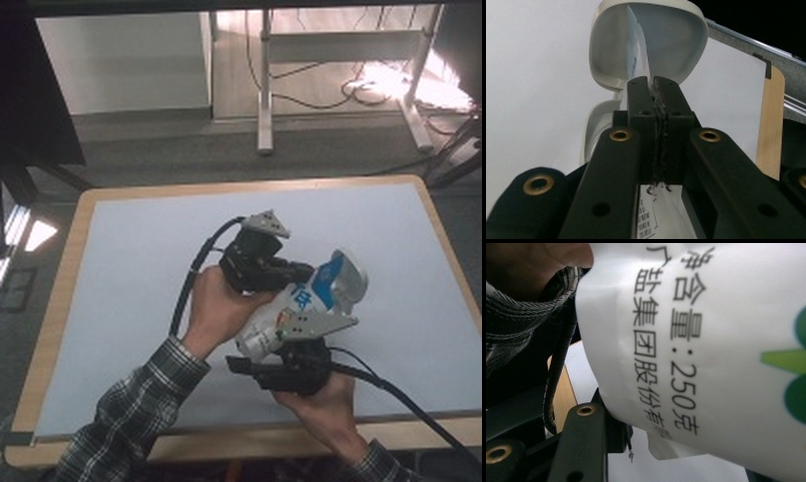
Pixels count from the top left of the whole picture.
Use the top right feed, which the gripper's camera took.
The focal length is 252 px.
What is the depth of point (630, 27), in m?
0.153
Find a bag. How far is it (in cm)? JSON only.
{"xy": [637, 46], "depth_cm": 14.8}
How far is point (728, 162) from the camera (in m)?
0.067
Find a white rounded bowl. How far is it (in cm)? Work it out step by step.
Position in the image: (678, 35)
Edges: (590, 40), (707, 40)
Span in pixels = 707 - 590 = 117 px
Real span: about 7.4 cm
Depth = focal length * real span / span in pixels = 252 * 7.4 / 117 = 15.9 cm
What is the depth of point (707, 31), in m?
0.155
